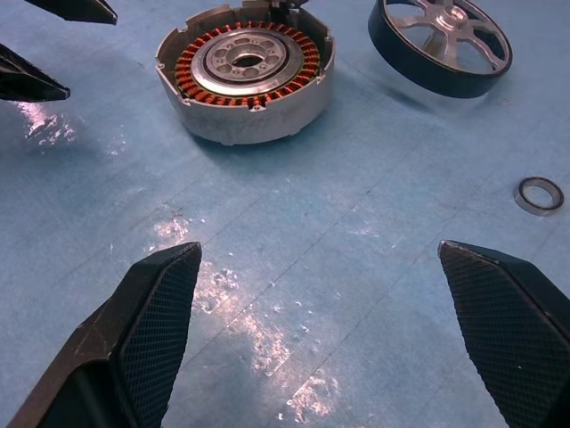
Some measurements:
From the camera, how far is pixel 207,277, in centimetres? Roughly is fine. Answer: The camera is 16 cm from pixel 207,277.
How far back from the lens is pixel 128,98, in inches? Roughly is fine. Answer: Roughly 9 in from the viewpoint.
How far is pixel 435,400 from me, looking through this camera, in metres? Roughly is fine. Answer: About 0.13 m from the camera.
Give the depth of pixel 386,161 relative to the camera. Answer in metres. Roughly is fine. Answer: The depth is 0.19 m.
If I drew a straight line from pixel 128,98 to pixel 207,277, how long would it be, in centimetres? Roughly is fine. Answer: Estimated: 14 cm.
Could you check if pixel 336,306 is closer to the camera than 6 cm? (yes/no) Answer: No
